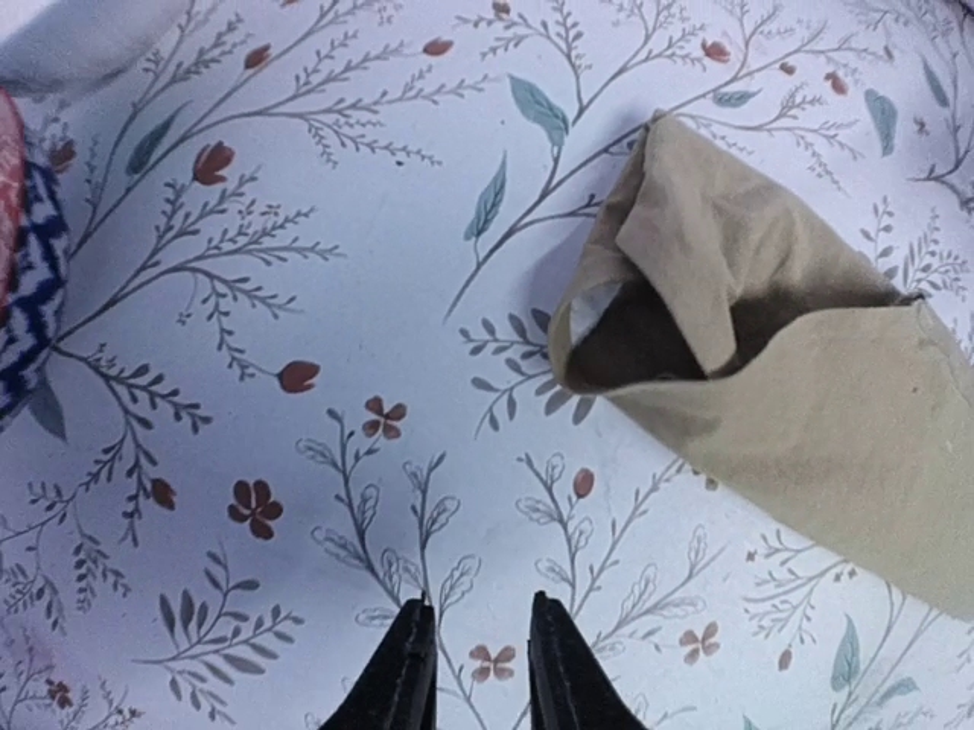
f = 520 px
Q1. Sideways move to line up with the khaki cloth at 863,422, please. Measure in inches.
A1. Something like 4.4in to the right.

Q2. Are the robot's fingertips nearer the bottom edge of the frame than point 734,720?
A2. No.

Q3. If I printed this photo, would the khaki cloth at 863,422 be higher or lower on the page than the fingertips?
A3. The khaki cloth at 863,422 is higher in the photo.

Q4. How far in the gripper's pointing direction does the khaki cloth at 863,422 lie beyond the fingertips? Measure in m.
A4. 0.041m ahead.

